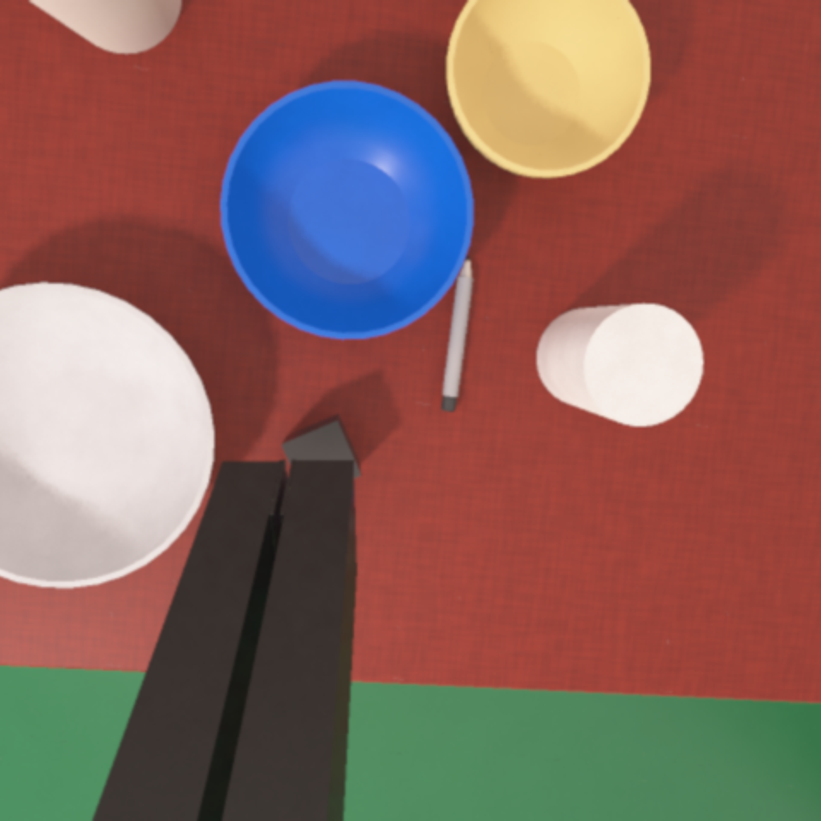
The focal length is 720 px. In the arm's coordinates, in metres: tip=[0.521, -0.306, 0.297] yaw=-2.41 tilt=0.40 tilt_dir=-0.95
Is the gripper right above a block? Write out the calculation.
Block: at (322, 443)
Going straight down, the gripper lands at: (335, 384)
Error right in the picture ≈ -0.006 m
Error up in the picture ≈ -0.029 m
Picture right, in the arm's axes = (cos(yaw), sin(yaw)) = (cos(-2.41), sin(-2.41)) = (-0.744, -0.668)
Picture up, in the arm's axes = (-sin(yaw), cos(yaw)) = (0.668, -0.744)
Move = error right × picture right + error up × picture up = -0.006 × (-0.744, -0.668) + (-0.029) × (0.668, -0.744) = (-0.015, 0.026) m
Target = tip + move = (0.521, -0.306) + (-0.015, 0.026) = (0.506, -0.280) m
Distance to move = √((-0.015)² + 0.026²) = 0.030 m
Lined up (within 0.02 m)? 0.030 ≥ 0.02, so no
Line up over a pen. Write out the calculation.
Pen: at (457, 337)
Going straight down, the gripper lands at: (335, 384)
Error right in the picture ≈ 0.067 m
Error up in the picture ≈ 0.026 m
Picture right, in the arm's axes = (cos(yaw), sin(yaw)) = (cos(-2.41), sin(-2.41)) = (-0.744, -0.668)
Picture up, in the arm's axes = (-sin(yaw), cos(yaw)) = (0.668, -0.744)
Move = error right × picture right + error up × picture up = 0.067 × (-0.744, -0.668) + 0.026 × (0.668, -0.744) = (-0.032, -0.064) m
Target = tip + move = (0.521, -0.306) + (-0.032, -0.064) = (0.489, -0.370) m
Distance to move = √((-0.032)² + (-0.064)²) = 0.072 m
Already lined up (within 0.02 m)? 0.072 ≥ 0.02, so no
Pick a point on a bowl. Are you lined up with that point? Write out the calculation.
Bowl: at (346, 209)
Going straight down, the gripper lands at: (335, 384)
Error right in the picture ≈ 0.007 m
Error up in the picture ≈ 0.095 m
Picture right, in the arm's axes = (cos(yaw), sin(yaw)) = (cos(-2.41), sin(-2.41)) = (-0.744, -0.668)
Picture up, in the arm's axes = (-sin(yaw), cos(yaw)) = (0.668, -0.744)
Move = error right × picture right + error up × picture up = 0.007 × (-0.744, -0.668) + 0.095 × (0.668, -0.744) = (0.058, -0.075) m
Target = tip + move = (0.521, -0.306) + (0.058, -0.075) = (0.579, -0.381) m
Distance to move = √(0.058² + (-0.075)²) = 0.095 m
Lined up (within 0.02 m)? 0.095 ≥ 0.02, so no
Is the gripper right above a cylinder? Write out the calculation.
Cylinder: at (621, 361)
Going straight down, the gripper lands at: (335, 384)
Error right in the picture ≈ 0.132 m
Error up in the picture ≈ 0.016 m
Picture right, in the arm's axes = (cos(yaw), sin(yaw)) = (cos(-2.41), sin(-2.41)) = (-0.744, -0.668)
Picture up, in the arm's axes = (-sin(yaw), cos(yaw)) = (0.668, -0.744)
Move = error right × picture right + error up × picture up = 0.132 × (-0.744, -0.668) + 0.016 × (0.668, -0.744) = (-0.088, -0.100) m
Target = tip + move = (0.521, -0.306) + (-0.088, -0.100) = (0.433, -0.406) m
Distance to move = √((-0.088)² + (-0.100)²) = 0.133 m
Lined up (within 0.02 m)? 0.133 ≥ 0.02, so no
